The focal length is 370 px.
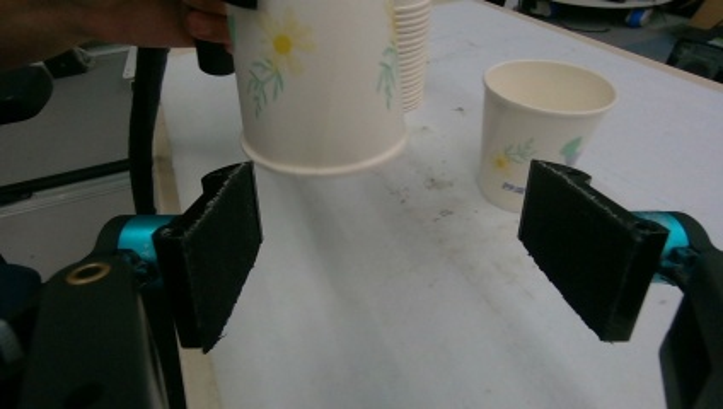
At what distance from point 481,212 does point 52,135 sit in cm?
211.8

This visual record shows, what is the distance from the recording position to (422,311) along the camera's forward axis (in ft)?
0.651

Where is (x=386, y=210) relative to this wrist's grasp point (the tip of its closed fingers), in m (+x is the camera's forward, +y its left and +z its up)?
(0.144, -0.008, 0.002)

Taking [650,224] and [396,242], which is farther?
[396,242]

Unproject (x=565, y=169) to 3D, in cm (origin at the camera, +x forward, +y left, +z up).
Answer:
(9.7, -5.4, 0.9)

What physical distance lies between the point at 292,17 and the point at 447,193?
7.16 inches

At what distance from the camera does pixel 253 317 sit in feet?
0.652

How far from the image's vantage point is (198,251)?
2.92 inches

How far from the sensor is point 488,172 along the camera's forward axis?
246 mm

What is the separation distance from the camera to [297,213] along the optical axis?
0.841 ft

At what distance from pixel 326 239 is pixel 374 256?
34 mm

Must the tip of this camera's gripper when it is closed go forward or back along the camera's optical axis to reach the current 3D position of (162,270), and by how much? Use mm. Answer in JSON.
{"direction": "back", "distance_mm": 42}

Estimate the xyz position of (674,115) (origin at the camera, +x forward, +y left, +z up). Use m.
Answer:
(0.336, -0.286, 0.081)

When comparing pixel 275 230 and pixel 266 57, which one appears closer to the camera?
pixel 266 57

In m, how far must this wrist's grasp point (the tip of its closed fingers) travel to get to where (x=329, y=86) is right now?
0.051

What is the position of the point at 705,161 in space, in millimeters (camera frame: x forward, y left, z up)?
(285, -266, 33)

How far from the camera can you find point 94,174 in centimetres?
146.7

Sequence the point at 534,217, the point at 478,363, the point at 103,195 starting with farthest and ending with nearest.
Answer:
the point at 103,195
the point at 478,363
the point at 534,217

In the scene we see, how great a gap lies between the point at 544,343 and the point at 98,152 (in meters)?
1.899

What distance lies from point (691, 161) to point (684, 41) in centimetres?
140.4

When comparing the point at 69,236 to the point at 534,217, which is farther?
the point at 69,236

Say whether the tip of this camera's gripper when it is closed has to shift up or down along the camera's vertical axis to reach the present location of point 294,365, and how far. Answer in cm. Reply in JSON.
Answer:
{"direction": "down", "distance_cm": 7.2}

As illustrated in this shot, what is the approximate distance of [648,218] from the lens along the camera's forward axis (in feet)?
0.265

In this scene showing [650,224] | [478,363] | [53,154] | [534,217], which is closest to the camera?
[650,224]

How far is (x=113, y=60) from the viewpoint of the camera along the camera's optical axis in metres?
2.344

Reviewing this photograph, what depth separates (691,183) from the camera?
0.267m

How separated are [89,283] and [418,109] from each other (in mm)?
328
